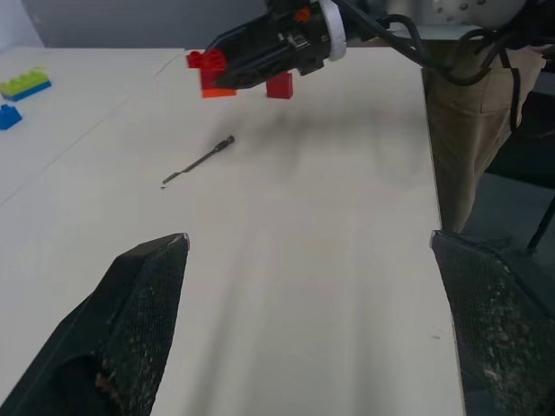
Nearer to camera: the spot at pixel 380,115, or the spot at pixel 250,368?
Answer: spot at pixel 250,368
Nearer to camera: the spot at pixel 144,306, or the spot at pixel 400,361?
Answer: spot at pixel 144,306
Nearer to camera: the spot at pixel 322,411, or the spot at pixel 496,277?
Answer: spot at pixel 496,277
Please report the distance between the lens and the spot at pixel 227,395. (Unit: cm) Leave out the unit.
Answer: 18.5
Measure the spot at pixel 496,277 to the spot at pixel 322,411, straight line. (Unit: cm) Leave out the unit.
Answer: 13.9
